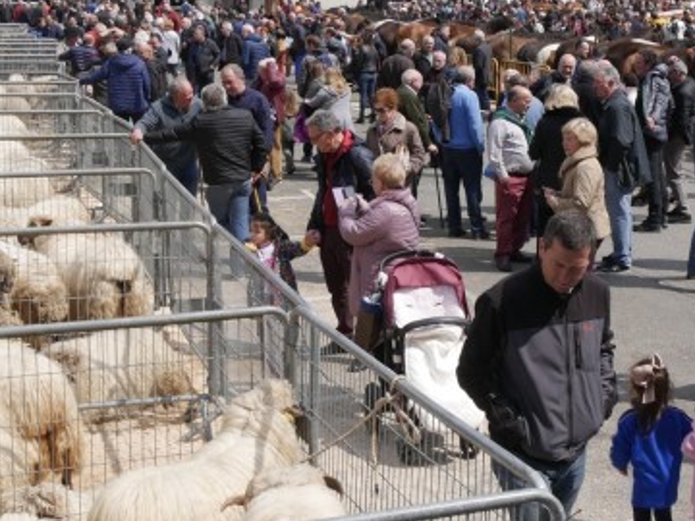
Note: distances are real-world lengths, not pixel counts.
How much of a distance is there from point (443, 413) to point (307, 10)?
37227mm

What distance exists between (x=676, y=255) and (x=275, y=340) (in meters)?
8.16

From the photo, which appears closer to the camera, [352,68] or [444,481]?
[444,481]

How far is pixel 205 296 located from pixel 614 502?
2406mm

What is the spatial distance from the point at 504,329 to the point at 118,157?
694cm

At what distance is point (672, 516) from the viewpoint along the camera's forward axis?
21.8 feet

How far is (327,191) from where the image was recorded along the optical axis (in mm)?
9897

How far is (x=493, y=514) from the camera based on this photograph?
337 centimetres

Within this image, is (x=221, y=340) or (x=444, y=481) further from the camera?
(x=221, y=340)

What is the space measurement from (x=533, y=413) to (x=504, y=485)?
1.61 meters

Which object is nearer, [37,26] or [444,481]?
[444,481]

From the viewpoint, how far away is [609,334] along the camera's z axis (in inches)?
217

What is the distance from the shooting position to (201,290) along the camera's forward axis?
736cm

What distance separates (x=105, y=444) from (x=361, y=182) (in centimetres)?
455

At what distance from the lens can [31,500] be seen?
194 inches

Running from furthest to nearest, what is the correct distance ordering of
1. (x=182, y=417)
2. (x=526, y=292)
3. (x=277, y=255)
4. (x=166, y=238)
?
(x=277, y=255)
(x=166, y=238)
(x=182, y=417)
(x=526, y=292)

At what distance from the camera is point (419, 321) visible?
721 centimetres

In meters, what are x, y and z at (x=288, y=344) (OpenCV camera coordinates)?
(-0.23, 0.33, 5.25)

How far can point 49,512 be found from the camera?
4.87 m

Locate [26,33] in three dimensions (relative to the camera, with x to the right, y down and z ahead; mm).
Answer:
(-6684, -4771, 28438)

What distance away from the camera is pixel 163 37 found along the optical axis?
25.2 meters

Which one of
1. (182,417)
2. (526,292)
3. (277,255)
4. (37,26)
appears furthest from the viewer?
(37,26)

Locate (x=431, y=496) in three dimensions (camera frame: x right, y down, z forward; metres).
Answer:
(0.28, 0.78, 4.38)
